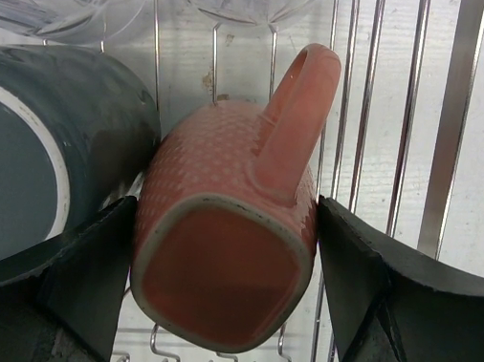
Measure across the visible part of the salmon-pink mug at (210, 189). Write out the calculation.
Actual size ≈ 6.1 cm
Opposite edges: (144, 181), (315, 204)
Apparent size = √((315 − 144)² + (204 − 181)²) = 173 px
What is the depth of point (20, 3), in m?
0.12
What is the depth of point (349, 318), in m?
0.10
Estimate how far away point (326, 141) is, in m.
0.23
